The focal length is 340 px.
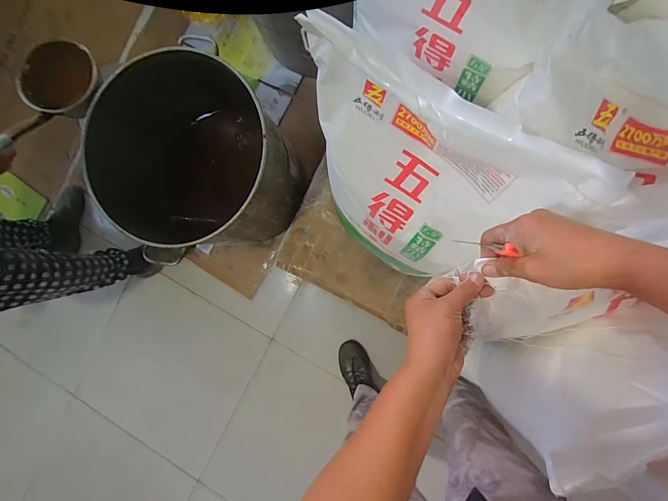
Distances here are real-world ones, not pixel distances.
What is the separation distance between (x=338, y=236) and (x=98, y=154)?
2.173 ft

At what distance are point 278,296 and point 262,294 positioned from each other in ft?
0.22

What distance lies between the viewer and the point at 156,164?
1.04 meters

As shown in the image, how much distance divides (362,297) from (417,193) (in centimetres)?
51.7

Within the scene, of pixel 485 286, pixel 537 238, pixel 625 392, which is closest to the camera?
pixel 537 238

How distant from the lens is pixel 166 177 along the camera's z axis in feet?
3.50

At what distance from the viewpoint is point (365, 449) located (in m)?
0.29

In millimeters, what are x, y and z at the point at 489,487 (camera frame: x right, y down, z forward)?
(241, 368, 529)

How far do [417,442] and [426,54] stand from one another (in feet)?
2.02

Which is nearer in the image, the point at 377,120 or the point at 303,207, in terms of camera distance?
the point at 377,120

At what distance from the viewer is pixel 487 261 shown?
36.2cm

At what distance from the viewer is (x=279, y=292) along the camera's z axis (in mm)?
1239

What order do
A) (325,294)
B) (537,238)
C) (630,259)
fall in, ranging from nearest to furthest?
(630,259)
(537,238)
(325,294)

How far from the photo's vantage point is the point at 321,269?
3.433ft

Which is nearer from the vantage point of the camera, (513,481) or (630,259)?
(630,259)

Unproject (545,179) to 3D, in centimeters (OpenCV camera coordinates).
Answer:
(26.3, -8.8, 42.4)

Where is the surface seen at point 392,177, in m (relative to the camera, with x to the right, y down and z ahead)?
(0.101, -0.127, 0.591)

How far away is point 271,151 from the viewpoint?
820 mm

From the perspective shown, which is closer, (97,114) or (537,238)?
(537,238)

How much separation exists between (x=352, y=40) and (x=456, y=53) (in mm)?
232

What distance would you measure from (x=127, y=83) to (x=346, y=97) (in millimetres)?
720

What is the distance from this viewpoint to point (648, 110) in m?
0.47

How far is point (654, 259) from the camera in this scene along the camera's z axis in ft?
0.82
